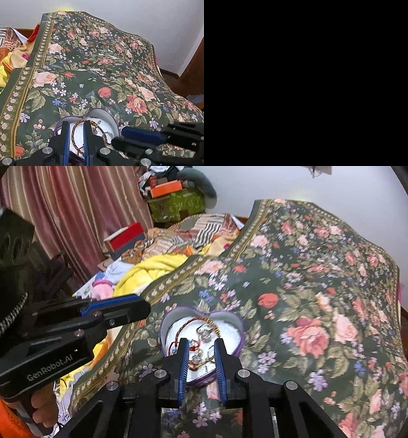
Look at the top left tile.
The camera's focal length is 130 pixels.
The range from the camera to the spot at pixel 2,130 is 0.150 metres.
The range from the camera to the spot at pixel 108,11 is 1.329 metres.
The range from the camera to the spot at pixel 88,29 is 0.663 metres.
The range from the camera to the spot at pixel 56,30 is 0.505 metres.
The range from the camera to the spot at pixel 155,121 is 0.266 metres.
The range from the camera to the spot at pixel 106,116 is 0.215 metres.
